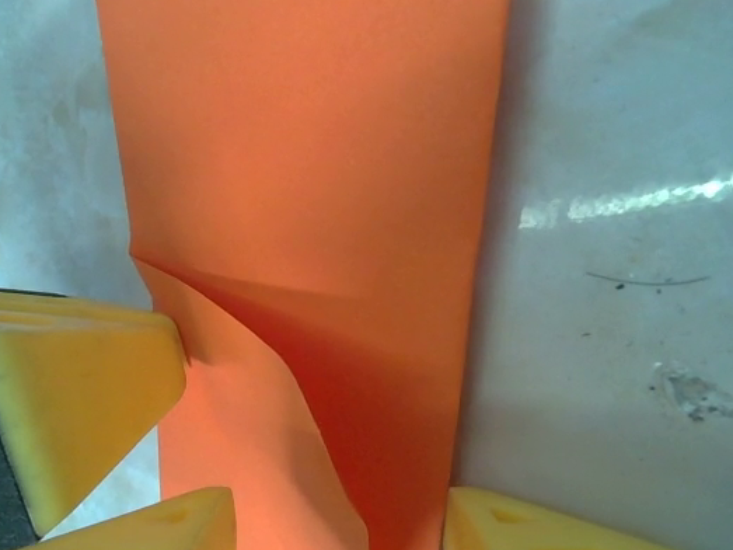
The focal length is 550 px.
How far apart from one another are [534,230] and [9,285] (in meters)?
0.211

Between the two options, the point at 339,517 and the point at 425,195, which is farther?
the point at 339,517

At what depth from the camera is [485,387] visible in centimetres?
8.7

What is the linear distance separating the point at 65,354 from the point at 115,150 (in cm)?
7.6

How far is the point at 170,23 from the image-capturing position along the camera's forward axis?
0.381 feet

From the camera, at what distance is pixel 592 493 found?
7.8cm

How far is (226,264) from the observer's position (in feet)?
0.387

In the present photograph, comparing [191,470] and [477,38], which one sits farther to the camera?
[191,470]

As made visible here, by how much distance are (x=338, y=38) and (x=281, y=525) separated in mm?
102

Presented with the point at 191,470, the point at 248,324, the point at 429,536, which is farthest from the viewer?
the point at 191,470

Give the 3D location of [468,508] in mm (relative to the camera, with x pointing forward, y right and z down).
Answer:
(79, 15, 34)

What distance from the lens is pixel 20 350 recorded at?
0.078 meters

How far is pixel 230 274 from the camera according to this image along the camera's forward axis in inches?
4.62

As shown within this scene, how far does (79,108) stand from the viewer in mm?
152

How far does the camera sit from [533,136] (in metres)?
0.077

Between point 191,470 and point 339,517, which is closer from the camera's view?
point 339,517

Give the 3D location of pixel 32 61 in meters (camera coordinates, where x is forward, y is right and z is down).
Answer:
(0.165, -0.102, -0.065)

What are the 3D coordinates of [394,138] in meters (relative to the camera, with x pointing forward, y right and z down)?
(0.088, 0.004, -0.021)

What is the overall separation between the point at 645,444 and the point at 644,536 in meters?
0.014

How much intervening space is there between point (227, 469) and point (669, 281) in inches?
4.18

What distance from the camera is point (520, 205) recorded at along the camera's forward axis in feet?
0.260

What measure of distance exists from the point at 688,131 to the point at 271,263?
0.236 ft

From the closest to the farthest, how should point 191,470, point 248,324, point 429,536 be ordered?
point 429,536 < point 248,324 < point 191,470
